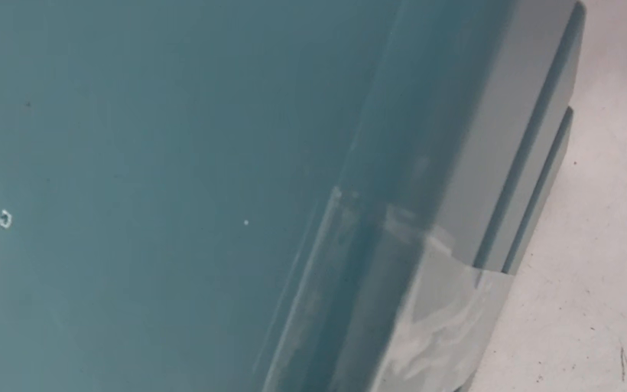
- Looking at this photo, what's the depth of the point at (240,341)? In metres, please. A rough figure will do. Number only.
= 0.09
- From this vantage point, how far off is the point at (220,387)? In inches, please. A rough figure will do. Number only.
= 3
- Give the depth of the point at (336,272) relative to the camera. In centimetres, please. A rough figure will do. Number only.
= 7
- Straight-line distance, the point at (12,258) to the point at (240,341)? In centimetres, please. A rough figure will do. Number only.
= 7
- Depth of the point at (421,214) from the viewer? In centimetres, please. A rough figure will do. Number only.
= 7
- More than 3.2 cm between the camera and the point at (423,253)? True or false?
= True.
